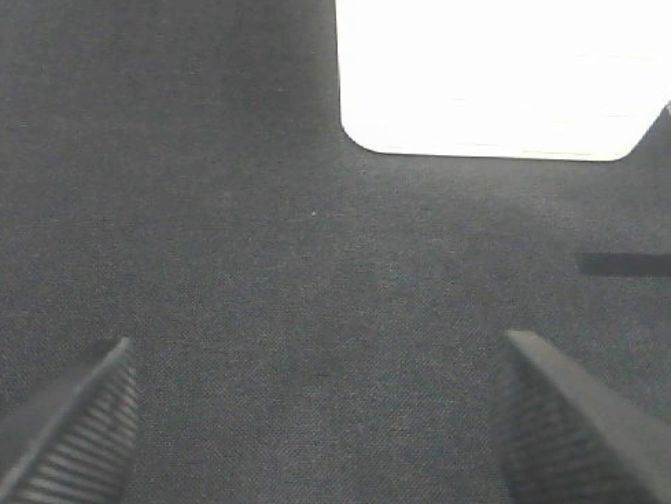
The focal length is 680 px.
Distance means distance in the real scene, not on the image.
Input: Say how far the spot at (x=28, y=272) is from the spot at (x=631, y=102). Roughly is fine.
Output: 38 cm
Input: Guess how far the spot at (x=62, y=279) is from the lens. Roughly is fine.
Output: 40 cm
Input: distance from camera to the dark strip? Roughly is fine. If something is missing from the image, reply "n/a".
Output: 44 cm
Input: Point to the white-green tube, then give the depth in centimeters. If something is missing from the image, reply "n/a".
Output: n/a
